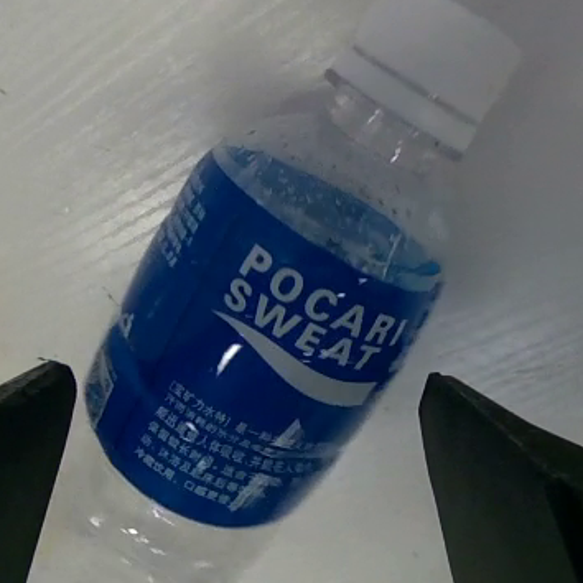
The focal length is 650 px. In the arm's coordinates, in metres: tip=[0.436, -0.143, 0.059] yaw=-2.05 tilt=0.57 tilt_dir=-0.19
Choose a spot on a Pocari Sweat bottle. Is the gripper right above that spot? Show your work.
Pocari Sweat bottle: pixel (287, 285)
Going straight down, the gripper lands at: (243, 384)
Gap right in the picture ≈ 0.012 m
Gap up in the picture ≈ 0.031 m
Picture right, in the arm's axes = (cos(yaw), sin(yaw)) = (cos(-2.05), sin(-2.05)) = (-0.461, -0.887)
Picture up, in the arm's axes = (-sin(yaw), cos(yaw)) = (0.887, -0.461)
Move = gap right × picture right + gap up × picture up = 0.012 × (-0.461, -0.887) + 0.031 × (0.887, -0.461) = (0.022, -0.025) m
Target = tip + move = (0.436, -0.143) + (0.022, -0.025) = (0.458, -0.168) m
Distance to move = √(0.022² + (-0.025)²) = 0.033 m
Lined up (within 0.02 m)? 0.033 ≥ 0.02, so no
